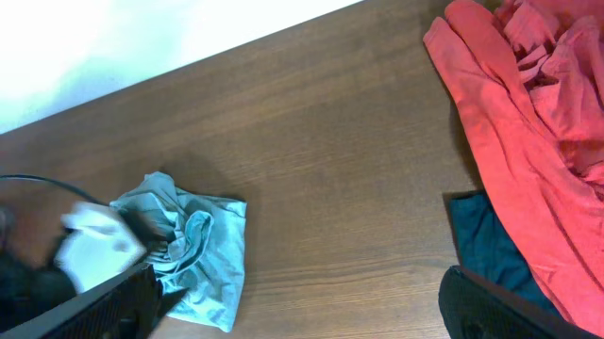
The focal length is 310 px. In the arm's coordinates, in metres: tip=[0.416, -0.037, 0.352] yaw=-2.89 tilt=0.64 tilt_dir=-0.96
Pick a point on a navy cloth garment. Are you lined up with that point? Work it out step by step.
Navy cloth garment: at (492, 258)
Where the gripper would land if it went straight down: (365, 234)
Gap right in the picture ≈ 0.155 m
Gap up in the picture ≈ -0.028 m
Picture right, in the arm's axes = (cos(yaw), sin(yaw)) = (cos(-2.89), sin(-2.89)) = (-0.969, -0.249)
Picture up, in the arm's axes = (-sin(yaw), cos(yaw)) = (0.249, -0.969)
Move = gap right × picture right + gap up × picture up = 0.155 × (-0.969, -0.249) + (-0.028) × (0.249, -0.969) = (-0.157, -0.011) m
Target = tip + move = (0.416, -0.037) + (-0.157, -0.011) = (0.259, -0.048) m
Length of the move = √((-0.157)² + (-0.011)²) = 0.157 m
Lined up (within 0.02 m)? 0.157 ≥ 0.02, so no
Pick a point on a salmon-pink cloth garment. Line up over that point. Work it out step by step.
Salmon-pink cloth garment: at (516, 56)
Where the gripper would land if it went straight down: (365, 234)
Gap right in the picture ≈ 0.199 m
Gap up in the picture ≈ 0.225 m
Picture right, in the arm's axes = (cos(yaw), sin(yaw)) = (cos(-2.89), sin(-2.89)) = (-0.969, -0.249)
Picture up, in the arm's axes = (-sin(yaw), cos(yaw)) = (0.249, -0.969)
Move = gap right × picture right + gap up × picture up = 0.199 × (-0.969, -0.249) + 0.225 × (0.249, -0.969) = (-0.137, -0.268) m
Target = tip + move = (0.416, -0.037) + (-0.137, -0.268) = (0.279, -0.305) m
Length of the move = √((-0.137)² + (-0.268)²) = 0.301 m
Already lined up (within 0.02 m)? 0.301 ≥ 0.02, so no
